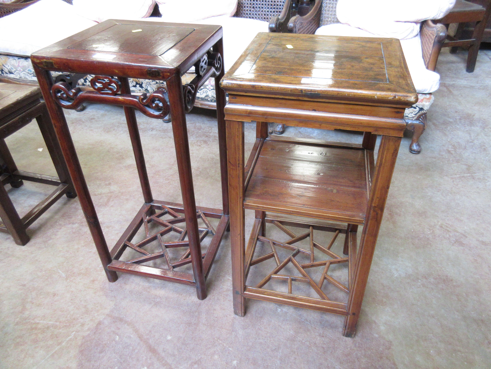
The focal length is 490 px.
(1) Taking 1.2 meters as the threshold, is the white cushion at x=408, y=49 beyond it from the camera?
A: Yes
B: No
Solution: A
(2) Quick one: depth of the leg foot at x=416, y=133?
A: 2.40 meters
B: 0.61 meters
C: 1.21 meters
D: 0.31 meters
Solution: A
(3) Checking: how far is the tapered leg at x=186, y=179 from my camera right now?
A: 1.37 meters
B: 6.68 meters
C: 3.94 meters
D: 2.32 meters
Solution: A
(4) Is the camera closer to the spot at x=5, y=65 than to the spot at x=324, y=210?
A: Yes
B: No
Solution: B
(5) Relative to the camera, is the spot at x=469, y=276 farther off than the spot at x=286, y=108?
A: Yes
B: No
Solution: A
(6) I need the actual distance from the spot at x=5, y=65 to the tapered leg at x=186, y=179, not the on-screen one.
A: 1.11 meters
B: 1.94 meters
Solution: B
